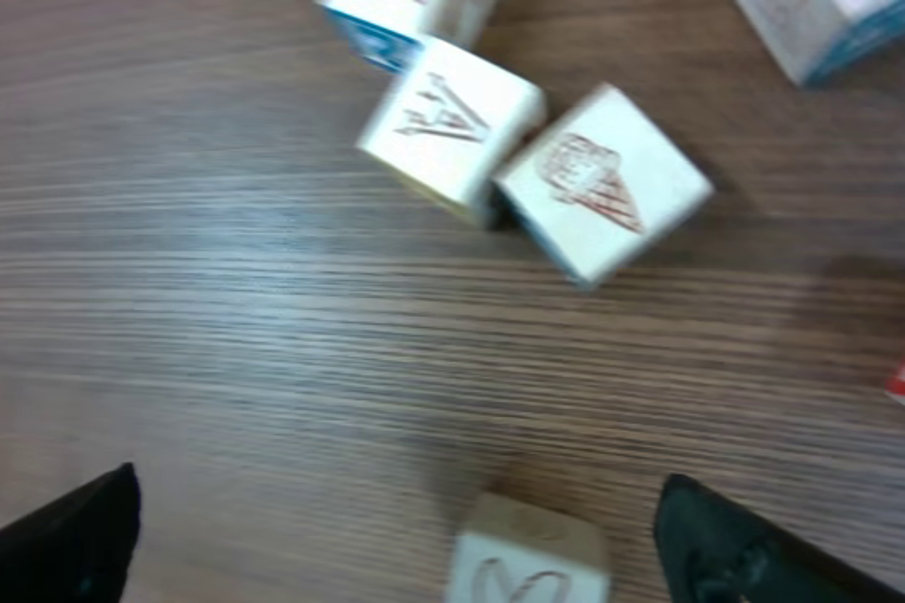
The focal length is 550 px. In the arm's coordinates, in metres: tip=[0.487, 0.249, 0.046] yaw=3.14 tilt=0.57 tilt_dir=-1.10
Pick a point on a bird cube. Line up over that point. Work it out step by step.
Bird cube: at (600, 185)
Spot straight below the gripper: (455, 443)
Error right in the image ≈ 0.037 m
Error up in the image ≈ 0.059 m
Image right, in the arm's axes = (cos(yaw), sin(yaw)) = (cos(3.14), sin(3.14)) = (-1.000, 0.002)
Image up, in the arm's axes = (-sin(yaw), cos(yaw)) = (-0.002, -1.000)
Move = error right * image right + error up * image up = 0.037 * (-1.000, 0.002) + 0.059 * (-0.002, -1.000) = (-0.037, -0.059) m
New position = tip + move = (0.487, 0.249) + (-0.037, -0.059) = (0.450, 0.190) m
Distance to move = sqrt((-0.037)^2 + (-0.059)^2) = 0.070 m
Lined up before moving (within 0.02 m)? 0.070 >= 0.02, so no
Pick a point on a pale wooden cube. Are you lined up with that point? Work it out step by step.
Pale wooden cube: at (456, 116)
Spot straight below the gripper: (455, 443)
Error right in the image ≈ 0.007 m
Error up in the image ≈ 0.077 m
Image right, in the arm's axes = (cos(yaw), sin(yaw)) = (cos(3.14), sin(3.14)) = (-1.000, 0.002)
Image up, in the arm's axes = (-sin(yaw), cos(yaw)) = (-0.002, -1.000)
Move = error right * image right + error up * image up = 0.007 * (-1.000, 0.002) + 0.077 * (-0.002, -1.000) = (-0.007, -0.077) m
New position = tip + move = (0.487, 0.249) + (-0.007, -0.077) = (0.480, 0.172) m
Distance to move = sqrt((-0.007)^2 + (-0.077)^2) = 0.077 m
Lined up (within 0.02 m)? 0.077 >= 0.02, so no
